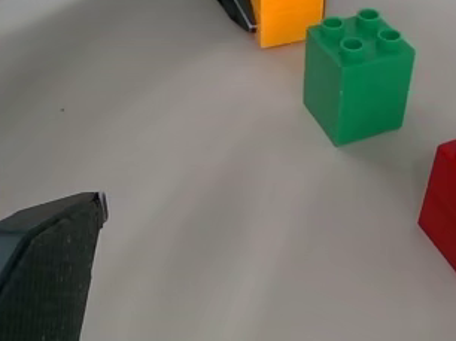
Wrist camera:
Tell me if the green cube would slide into a 9.9 cm opening without touching the sides. (Y/N)
=> Y
Depth reading at the green cube? Answer in a sentence.
=> I'd estimate 21.4 cm.
